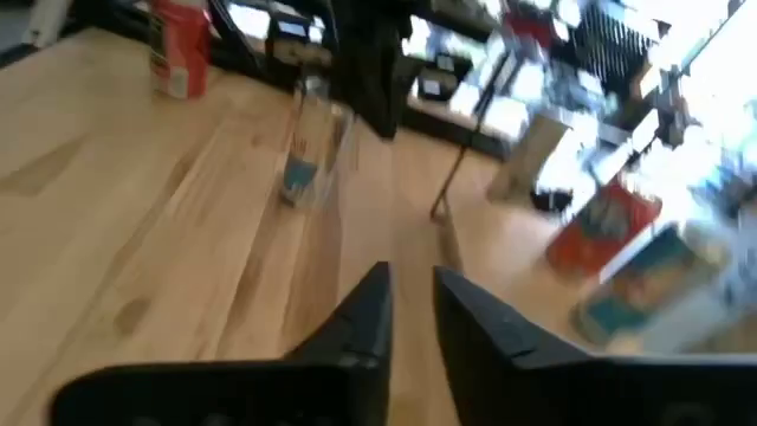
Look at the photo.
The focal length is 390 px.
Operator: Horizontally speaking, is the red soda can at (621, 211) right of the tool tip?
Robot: Yes.
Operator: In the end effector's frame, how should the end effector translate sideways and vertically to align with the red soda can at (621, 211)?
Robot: Right: 22.1 centimetres, down: 7.3 centimetres.
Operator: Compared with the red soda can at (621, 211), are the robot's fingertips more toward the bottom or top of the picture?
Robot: Bottom.
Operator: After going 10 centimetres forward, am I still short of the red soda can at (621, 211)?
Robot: Yes.
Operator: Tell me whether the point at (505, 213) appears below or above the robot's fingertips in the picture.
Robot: Above.
